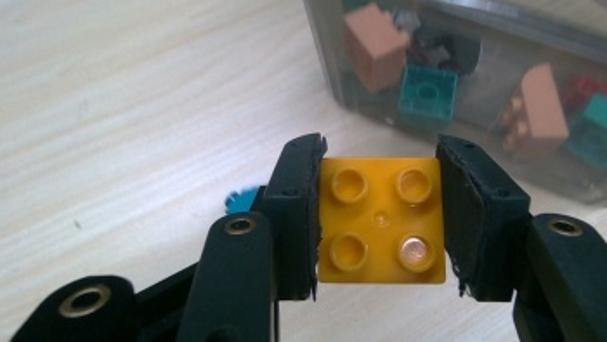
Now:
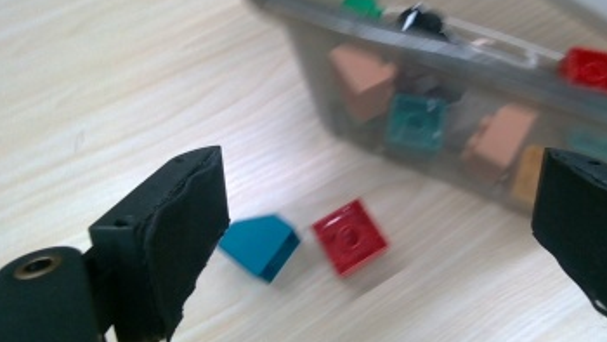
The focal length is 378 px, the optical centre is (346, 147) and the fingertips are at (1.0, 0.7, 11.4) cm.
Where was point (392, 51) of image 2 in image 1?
[418, 1]
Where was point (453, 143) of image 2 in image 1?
[462, 116]
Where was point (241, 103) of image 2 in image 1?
[249, 74]
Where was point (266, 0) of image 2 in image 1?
out of view
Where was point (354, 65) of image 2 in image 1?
[370, 28]
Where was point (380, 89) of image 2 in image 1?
[396, 55]
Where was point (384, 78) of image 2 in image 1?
[400, 44]
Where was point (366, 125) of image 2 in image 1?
[379, 95]
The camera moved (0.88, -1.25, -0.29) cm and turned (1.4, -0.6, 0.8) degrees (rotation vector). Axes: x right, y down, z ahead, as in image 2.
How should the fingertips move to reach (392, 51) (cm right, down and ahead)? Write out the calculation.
Same point in image 1: (418, 1)
Lens distortion: small
Corrected for the turn = (418, 1) rotated by (-1.4, 0.6, -0.8) degrees = (419, 10)
Parallax in y = 10 - 51 = -41 px
Pixels from centre = 10 - 147 = -137 px
Depth = (focal length * move down - pixels from centre * move ahead) / parallax = (378 * (-1.25) - (-137) * (-0.29)) / (-41) = (-472.5 - 39.73) / (-41) = -512.23 / (-41) = 12.5 cm
Right of the camera = (x - centre x) * depth / focal length = (392 - 346) * 12.5 / 378 = 1.5 cm
Down from the camera = (y - centre y) * depth / focal length = (51 - 147) * 12.5 / 378 = -3.2 cm
Offset = (right, down, depth) - fingertips = (1.5, -3.2, 12.5) - (1.0, 0.7, 11.4) = (0.5, -3.9, 1.1) cm
Is that point where the fingertips would close? no
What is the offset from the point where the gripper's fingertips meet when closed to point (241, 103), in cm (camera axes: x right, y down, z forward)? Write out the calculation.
Same point in image 1: (249, 74)
Lens distortion: small
Corrected for the turn = (249, 74) rotated by (-1.4, 0.6, -0.8) degrees = (253, 85)
Parallax in y = 85 - 103 = -18 px
Pixels from centre = 85 - 147 = -62 px
Depth = (focal length * move down - pixels from centre * move ahead) / parallax = (378 * (-1.25) - (-62) * (-0.29)) / (-18) = (-472.5 - 17.98) / (-18) = -490.48 / (-18) = 27.2 cm
Right of the camera = (x - centre x) * depth / focal length = (241 - 346) * 27.2 / 378 = -7.6 cm
Down from the camera = (y - centre y) * depth / focal length = (103 - 147) * 27.2 / 378 = -3.2 cm
Offset = (right, down, depth) - fingertips = (-7.6, -3.2, 27.2) - (1.0, 0.7, 11.4) = (-8.6, -3.9, 15.8) cm
Is that point where the fingertips would close? no
